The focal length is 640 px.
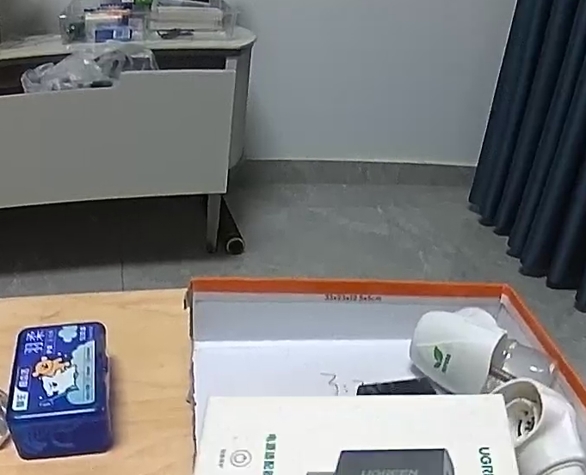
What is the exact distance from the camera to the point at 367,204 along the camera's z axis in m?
1.67

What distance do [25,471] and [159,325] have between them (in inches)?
6.10

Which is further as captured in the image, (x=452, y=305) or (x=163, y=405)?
(x=452, y=305)

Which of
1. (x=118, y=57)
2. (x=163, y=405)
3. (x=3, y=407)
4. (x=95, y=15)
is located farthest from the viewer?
(x=95, y=15)

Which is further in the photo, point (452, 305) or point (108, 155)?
point (108, 155)

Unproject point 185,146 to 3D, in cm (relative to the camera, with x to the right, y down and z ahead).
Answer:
(-19.0, -16.4, 112.0)

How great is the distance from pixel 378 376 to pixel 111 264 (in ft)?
3.18

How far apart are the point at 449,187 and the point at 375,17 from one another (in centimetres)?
55.6

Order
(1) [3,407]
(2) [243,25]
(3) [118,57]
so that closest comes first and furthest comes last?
(1) [3,407] → (3) [118,57] → (2) [243,25]

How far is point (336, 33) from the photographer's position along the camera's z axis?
1551 mm

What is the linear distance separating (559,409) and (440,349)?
92 millimetres

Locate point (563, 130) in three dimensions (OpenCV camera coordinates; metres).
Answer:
(0.565, -0.246, 1.277)

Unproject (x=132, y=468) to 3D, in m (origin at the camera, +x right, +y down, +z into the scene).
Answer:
(-0.089, 0.121, 0.323)

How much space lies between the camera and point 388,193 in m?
1.75

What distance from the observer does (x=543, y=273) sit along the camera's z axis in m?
1.40

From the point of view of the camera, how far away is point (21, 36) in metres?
1.24

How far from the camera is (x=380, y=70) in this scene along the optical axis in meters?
1.62

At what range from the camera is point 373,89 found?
164.7 cm

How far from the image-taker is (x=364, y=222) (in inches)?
61.86

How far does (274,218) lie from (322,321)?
110.1 centimetres

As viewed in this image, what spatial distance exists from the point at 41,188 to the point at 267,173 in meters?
0.74

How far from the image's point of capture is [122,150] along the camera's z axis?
109.1cm

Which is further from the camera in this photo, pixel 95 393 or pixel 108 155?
pixel 108 155
